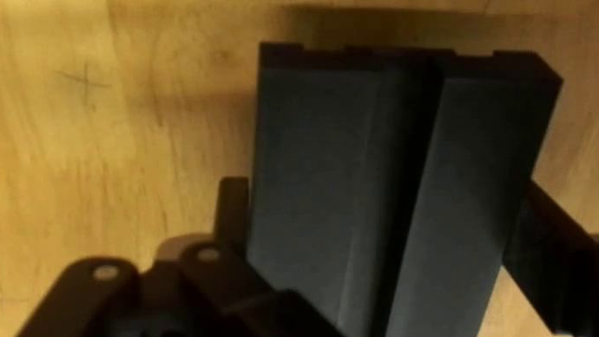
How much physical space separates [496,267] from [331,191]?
4.6 cm

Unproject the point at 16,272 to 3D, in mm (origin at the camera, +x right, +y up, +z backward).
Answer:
(-109, -40, -241)

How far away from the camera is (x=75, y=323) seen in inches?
3.89

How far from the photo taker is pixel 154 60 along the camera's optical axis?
19.0 cm

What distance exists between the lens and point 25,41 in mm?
188

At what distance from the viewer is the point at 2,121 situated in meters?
0.204

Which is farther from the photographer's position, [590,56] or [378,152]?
[590,56]

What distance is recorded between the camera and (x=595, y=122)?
0.196m

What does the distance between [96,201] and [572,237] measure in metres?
0.153

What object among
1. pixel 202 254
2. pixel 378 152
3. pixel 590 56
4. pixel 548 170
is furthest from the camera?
pixel 548 170

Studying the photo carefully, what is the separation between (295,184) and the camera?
0.464 ft

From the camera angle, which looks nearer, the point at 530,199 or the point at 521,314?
the point at 530,199

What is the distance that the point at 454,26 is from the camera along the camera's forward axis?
0.593 ft

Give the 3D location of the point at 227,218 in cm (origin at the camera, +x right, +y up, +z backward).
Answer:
(-1.6, -1.1, -14.3)

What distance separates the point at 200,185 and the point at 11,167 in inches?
2.60

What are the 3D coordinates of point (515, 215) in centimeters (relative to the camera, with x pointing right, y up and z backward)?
(5.0, -1.1, -15.2)

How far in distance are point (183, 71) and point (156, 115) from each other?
0.061 feet

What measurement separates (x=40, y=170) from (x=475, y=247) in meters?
0.145

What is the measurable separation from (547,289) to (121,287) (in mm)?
89

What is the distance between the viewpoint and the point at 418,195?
145 millimetres

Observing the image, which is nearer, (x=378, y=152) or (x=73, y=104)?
(x=378, y=152)

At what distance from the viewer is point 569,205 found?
213 millimetres

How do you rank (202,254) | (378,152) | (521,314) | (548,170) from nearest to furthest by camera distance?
(202,254) < (378,152) < (548,170) < (521,314)
